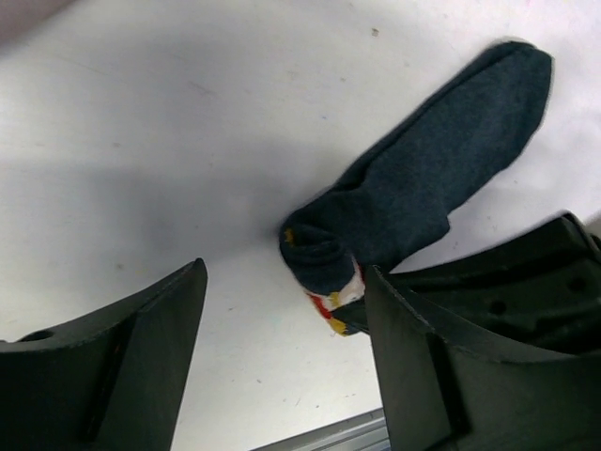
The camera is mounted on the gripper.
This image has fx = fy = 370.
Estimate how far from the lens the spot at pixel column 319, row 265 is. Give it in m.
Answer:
Roughly 0.168 metres
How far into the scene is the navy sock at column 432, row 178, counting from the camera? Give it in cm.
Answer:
Roughly 20.5 centimetres
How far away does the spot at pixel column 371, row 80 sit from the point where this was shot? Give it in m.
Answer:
Roughly 0.163 metres
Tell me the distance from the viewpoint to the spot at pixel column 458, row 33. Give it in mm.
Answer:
Roughly 174 millimetres
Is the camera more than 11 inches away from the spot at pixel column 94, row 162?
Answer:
Nope
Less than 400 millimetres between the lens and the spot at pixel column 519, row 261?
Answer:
Yep
